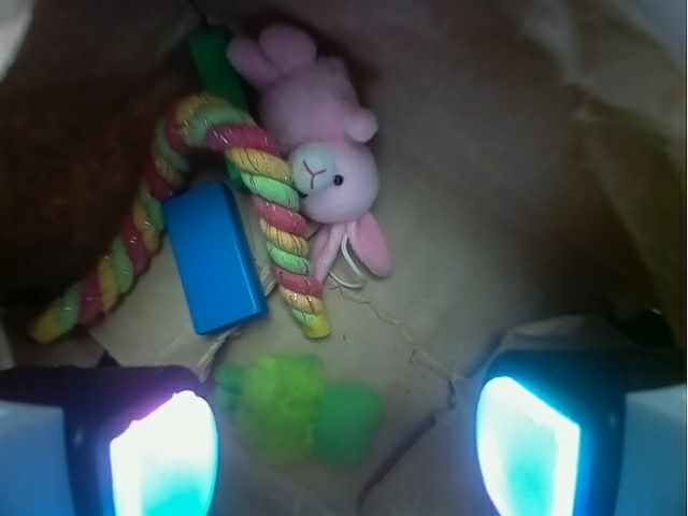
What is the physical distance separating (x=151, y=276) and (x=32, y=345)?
0.195 feet

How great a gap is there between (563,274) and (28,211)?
0.247 m

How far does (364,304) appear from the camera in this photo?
0.180 m

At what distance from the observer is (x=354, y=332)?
0.181 metres

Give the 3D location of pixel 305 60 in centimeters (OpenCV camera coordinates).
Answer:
(-0.8, -8.1, 14.0)

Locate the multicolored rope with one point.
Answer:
[273, 210]

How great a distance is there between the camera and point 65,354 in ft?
0.523

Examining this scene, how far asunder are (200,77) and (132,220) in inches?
2.83

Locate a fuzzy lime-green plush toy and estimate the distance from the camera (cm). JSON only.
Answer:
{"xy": [296, 409], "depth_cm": 14.9}

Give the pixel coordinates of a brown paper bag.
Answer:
[484,215]

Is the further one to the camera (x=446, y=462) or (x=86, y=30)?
(x=446, y=462)

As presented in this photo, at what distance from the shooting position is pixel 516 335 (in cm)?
16.7

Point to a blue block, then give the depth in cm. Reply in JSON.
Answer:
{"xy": [215, 255], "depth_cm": 15.7}

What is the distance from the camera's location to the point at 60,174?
14.7cm

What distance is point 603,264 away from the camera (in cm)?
15.5

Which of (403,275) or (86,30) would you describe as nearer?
(86,30)

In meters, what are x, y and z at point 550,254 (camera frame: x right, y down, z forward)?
(0.107, -0.004, 0.165)

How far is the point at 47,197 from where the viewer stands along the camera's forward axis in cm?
14.7

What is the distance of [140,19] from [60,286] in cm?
12.3

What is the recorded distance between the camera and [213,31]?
14.5 centimetres

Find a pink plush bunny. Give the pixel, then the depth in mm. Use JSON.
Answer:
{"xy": [324, 160], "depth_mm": 139}
